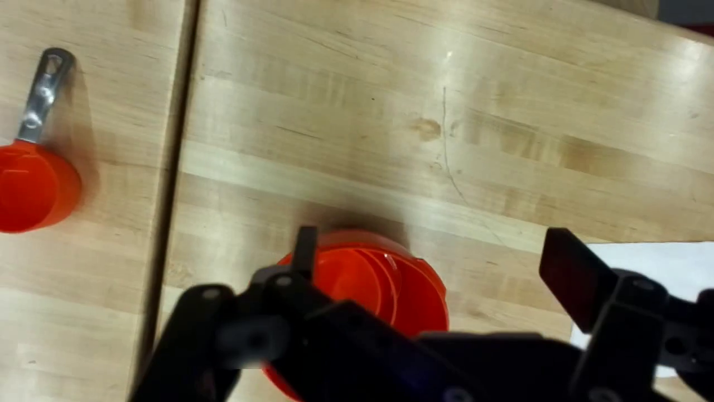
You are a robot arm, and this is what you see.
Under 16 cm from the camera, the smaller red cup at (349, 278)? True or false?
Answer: false
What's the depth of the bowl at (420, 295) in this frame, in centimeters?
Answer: 29.8
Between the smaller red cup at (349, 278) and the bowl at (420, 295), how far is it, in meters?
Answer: 0.064
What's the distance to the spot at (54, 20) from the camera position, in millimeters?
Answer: 291
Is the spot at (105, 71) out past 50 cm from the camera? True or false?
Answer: false
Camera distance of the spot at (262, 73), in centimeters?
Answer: 31.0
